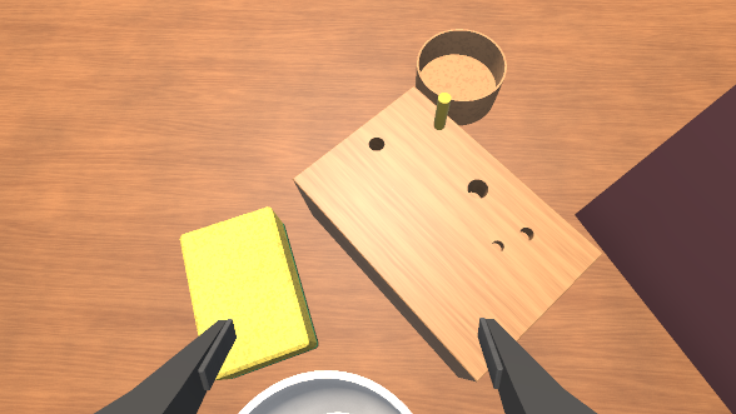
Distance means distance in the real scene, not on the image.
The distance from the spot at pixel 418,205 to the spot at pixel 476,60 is 0.165 metres.
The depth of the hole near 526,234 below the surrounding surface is 0.008 metres.
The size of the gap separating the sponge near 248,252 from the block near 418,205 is 0.021 metres.
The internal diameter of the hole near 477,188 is 0.012 metres.
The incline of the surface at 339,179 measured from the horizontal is 0°.
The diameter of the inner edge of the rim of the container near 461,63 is 0.062 metres.
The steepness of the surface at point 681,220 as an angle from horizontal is 90°.
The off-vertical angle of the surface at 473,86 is 90°.
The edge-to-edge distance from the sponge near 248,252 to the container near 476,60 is 0.138 metres.
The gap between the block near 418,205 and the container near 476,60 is 0.023 metres.
